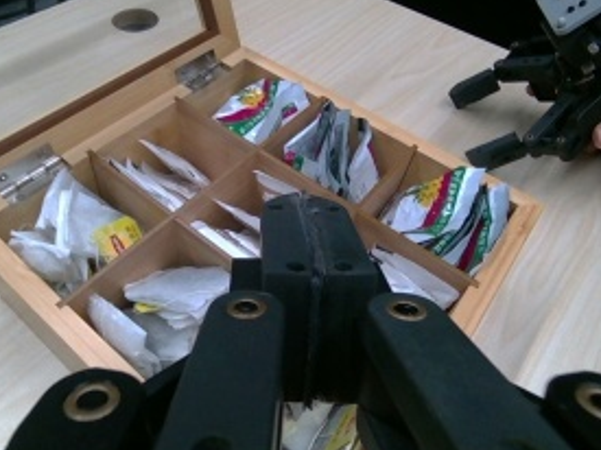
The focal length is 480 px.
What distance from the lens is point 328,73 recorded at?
46.7cm

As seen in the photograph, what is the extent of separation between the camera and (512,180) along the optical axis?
1.326ft

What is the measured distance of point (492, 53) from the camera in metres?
0.524

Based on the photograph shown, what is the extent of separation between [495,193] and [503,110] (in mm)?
220

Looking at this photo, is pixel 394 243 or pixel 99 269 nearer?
pixel 99 269

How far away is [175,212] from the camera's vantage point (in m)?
0.244

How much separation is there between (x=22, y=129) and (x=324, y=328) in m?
0.234

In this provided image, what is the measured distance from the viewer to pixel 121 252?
0.801 ft

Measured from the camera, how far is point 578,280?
347mm

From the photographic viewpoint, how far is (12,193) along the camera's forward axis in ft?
0.789

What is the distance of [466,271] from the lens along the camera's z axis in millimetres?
254

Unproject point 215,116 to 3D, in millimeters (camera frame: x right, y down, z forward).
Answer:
(-59, -74, 320)

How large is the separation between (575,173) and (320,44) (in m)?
0.270

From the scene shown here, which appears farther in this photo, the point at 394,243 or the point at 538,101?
the point at 538,101

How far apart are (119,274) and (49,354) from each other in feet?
0.273

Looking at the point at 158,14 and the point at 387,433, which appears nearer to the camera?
the point at 387,433

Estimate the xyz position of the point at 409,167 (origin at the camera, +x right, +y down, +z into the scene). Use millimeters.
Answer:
(69, -37, 309)

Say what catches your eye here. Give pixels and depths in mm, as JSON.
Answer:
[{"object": "packet", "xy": [311, 435], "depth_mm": 191}]
